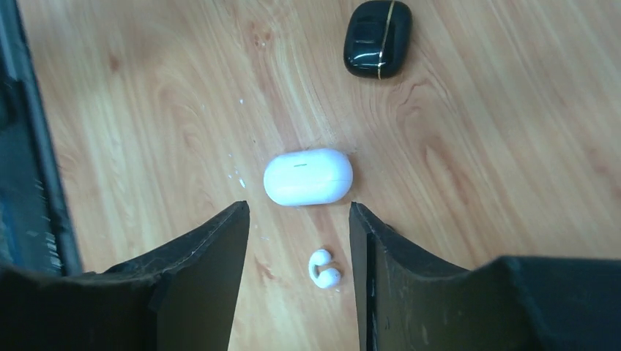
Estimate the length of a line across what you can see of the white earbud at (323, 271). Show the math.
True span ≈ 2.7 cm
Endpoints: (313, 253), (331, 286)
Apparent span = √((331 - 313)² + (286 - 253)²) = 38 px
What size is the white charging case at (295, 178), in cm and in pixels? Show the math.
True span ≈ 6.6 cm
Endpoints: (263, 181), (352, 173)
Apparent span = √((352 - 263)² + (181 - 173)²) = 89 px
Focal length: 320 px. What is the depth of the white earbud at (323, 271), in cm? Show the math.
Depth = focal length · true span / apparent span = 320 · 2.7 / 38 = 22.7 cm
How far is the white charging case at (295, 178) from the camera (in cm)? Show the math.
Depth = focal length · true span / apparent span = 320 · 6.6 / 89 = 23.7 cm
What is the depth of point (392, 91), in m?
0.228
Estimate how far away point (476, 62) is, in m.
0.210
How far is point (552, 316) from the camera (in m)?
0.030
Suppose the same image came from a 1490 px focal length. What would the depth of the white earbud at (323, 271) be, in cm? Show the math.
Depth = focal length · true span / apparent span = 1490 · 2.7 / 38 = 105.9 cm
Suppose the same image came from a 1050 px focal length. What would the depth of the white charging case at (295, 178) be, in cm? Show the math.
Depth = focal length · true span / apparent span = 1050 · 6.6 / 89 = 77.9 cm
